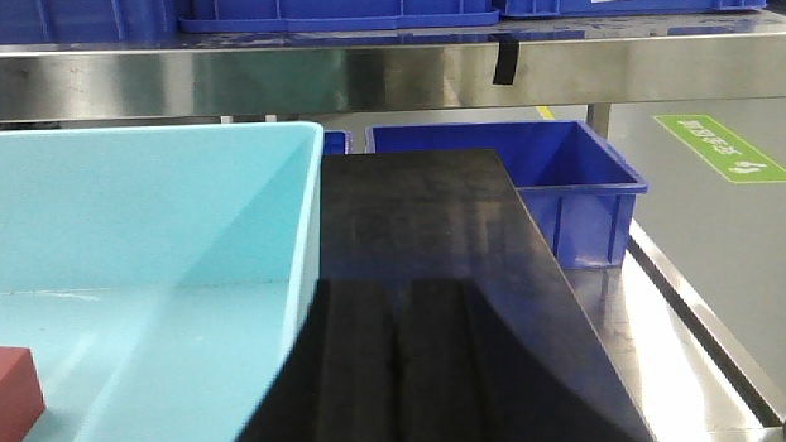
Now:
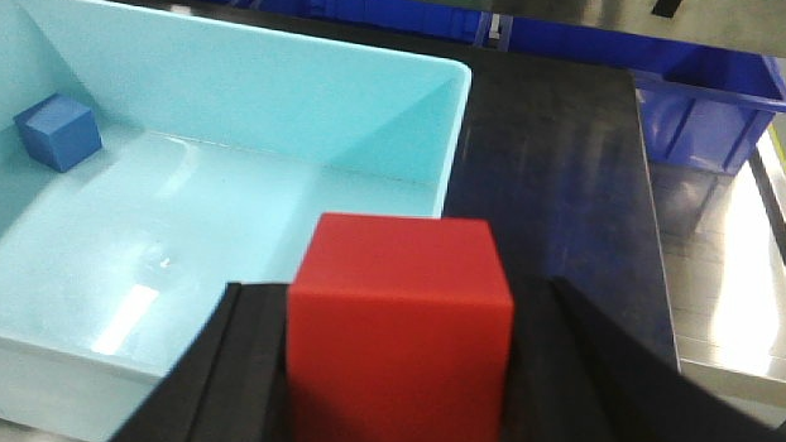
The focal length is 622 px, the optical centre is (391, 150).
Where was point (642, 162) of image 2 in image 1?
[527, 216]
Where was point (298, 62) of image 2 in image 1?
[125, 160]
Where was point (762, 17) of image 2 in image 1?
[591, 68]
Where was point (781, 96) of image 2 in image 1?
[635, 180]
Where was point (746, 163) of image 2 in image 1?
[626, 252]
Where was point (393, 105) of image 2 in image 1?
[245, 188]
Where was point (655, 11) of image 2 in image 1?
[496, 81]
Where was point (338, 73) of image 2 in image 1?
[174, 164]
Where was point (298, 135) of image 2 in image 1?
[139, 254]
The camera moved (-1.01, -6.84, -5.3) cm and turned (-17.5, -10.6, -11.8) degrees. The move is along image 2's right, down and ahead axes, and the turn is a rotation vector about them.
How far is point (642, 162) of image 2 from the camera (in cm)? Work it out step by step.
In image 1: (527, 216)
Lens distortion: small
With the camera's turn undone = (527, 216) rotated by (17.5, 10.6, 11.8) degrees = (658, 64)
Disparity in y = 64 − 162 = -98 px
Pixels from centre = 64 − 150 = -86 px
Depth = (focal length × move down − pixels from centre × move ahead) / disparity = (622 × (-6.84) − (-86) × (-5.3)) / (-98) = (-4254.48 − 455.8) / (-98) = -4710.28 / (-98) = 48.1 cm
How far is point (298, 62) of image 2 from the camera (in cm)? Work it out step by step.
In image 1: (125, 160)
Lens distortion: small
With the camera's turn undone = (125, 160) rotated by (17.5, 10.6, 11.8) degrees = (265, -73)
Disparity in y = -73 − 62 = -135 px
Pixels from centre = -73 − 150 = -223 px
Depth = (focal length × move down − pixels from centre × move ahead) / disparity = (622 × (-6.84) − (-223) × (-5.3)) / (-135) = (-4254.48 − 1181.9) / (-135) = -5436.38 / (-135) = 40.3 cm
